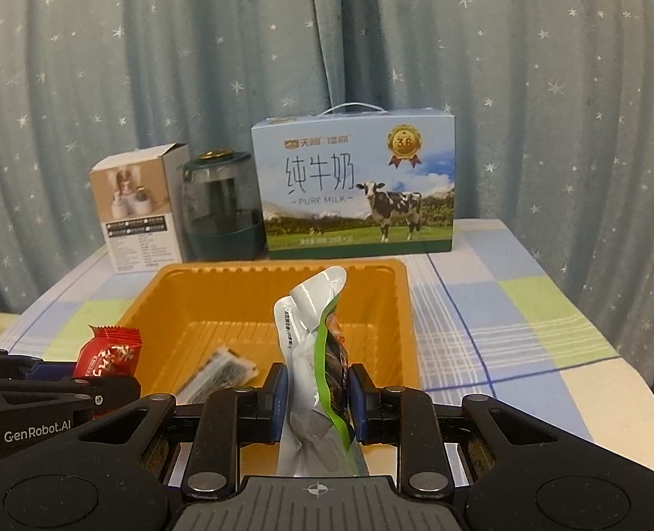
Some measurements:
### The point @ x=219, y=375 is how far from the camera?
about 31.8 centimeters

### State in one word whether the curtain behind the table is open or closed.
Closed

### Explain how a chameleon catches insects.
A chameleon catches insects by shooting out its long, sticky tongue.

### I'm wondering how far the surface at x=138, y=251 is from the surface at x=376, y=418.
about 56.5 centimeters

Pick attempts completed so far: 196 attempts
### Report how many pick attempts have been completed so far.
196 pick attempts have been completed so far.

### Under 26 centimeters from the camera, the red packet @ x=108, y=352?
yes

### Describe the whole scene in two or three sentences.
A robotic gripper holds a shiny silver and green pouch above a table with a checked cloth. A yellow-orange tray sits on the table, with a small red packet near its left side and a clear packet inside it. Behind the tray are a small box, a clear container with a dark lid and a milk carton, in front of a blue-grey curtain with white stars.

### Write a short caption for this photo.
Gripper holding a pouch over a tray

